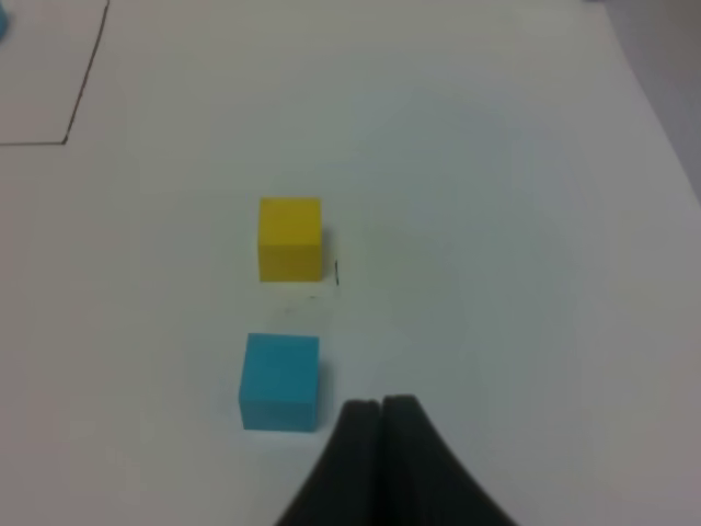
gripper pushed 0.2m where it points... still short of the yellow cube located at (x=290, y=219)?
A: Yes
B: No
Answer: A
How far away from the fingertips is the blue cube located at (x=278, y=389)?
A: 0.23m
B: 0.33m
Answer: A
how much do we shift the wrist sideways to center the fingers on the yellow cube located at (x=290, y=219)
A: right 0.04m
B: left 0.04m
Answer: B
